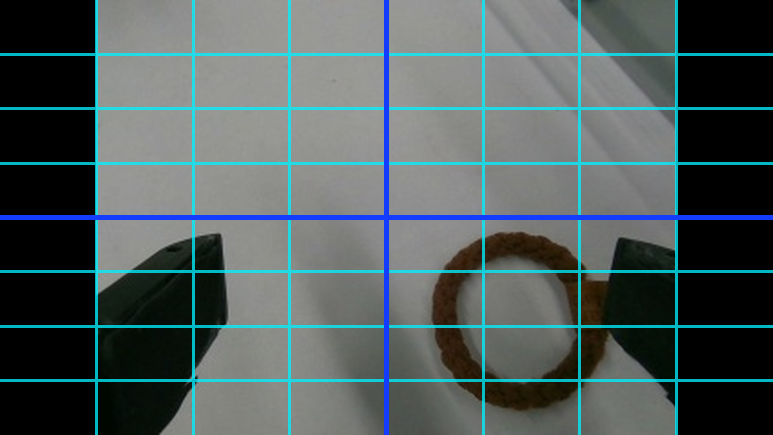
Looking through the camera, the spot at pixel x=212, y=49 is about 17.3 cm away.
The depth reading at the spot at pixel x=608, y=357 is 12.1 cm.
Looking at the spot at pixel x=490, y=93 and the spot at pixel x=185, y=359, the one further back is the spot at pixel x=490, y=93.
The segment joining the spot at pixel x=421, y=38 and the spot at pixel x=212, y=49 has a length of 9.3 cm.
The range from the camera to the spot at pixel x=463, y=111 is 14.9 cm.
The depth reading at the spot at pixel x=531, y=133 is 14.3 cm.
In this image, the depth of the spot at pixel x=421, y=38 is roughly 15.9 cm.
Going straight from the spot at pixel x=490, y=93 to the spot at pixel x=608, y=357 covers 9.8 cm.
